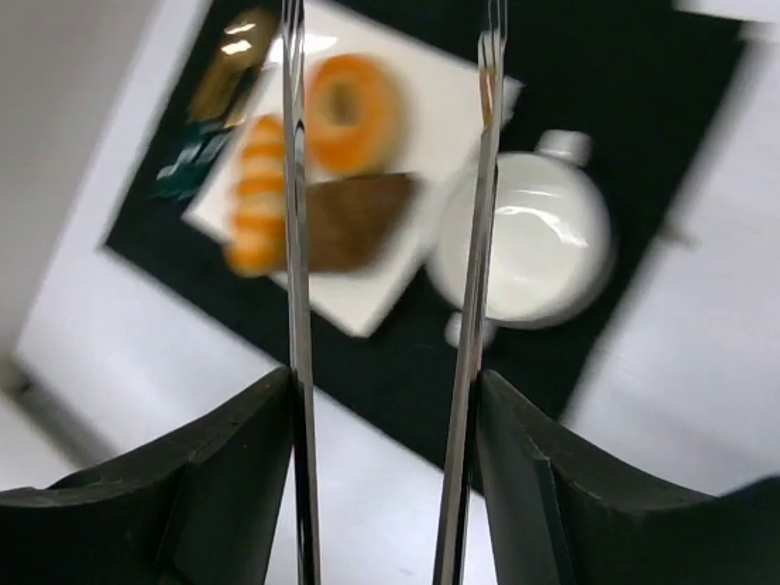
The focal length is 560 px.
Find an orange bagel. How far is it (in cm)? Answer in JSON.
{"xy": [354, 107], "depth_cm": 40.1}
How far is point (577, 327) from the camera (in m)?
0.357
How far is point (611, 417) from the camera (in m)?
0.358
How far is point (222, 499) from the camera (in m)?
0.092
